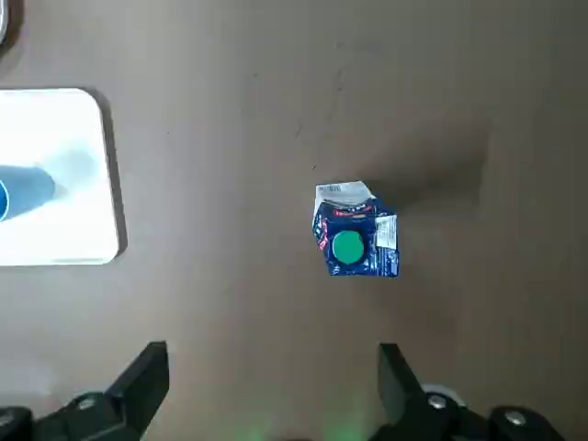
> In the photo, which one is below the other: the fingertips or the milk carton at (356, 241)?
the fingertips
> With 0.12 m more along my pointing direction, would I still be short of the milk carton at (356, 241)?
yes
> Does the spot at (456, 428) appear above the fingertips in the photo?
no
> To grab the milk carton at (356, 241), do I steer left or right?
right
